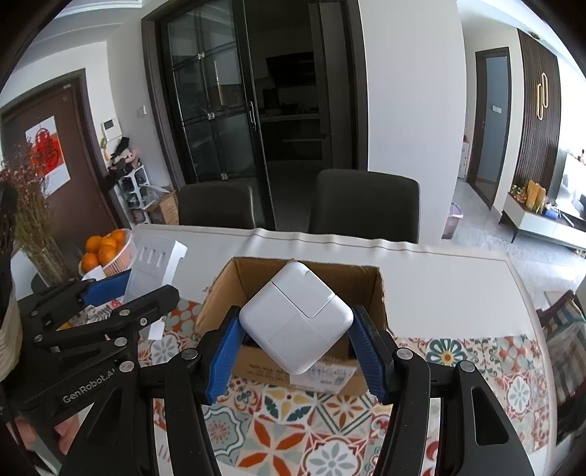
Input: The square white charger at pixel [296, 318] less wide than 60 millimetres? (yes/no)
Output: yes
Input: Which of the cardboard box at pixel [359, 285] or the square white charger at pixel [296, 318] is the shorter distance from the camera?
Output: the square white charger
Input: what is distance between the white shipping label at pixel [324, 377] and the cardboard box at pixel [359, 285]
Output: around 152 millimetres
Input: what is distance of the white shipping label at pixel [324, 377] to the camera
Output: around 253 millimetres
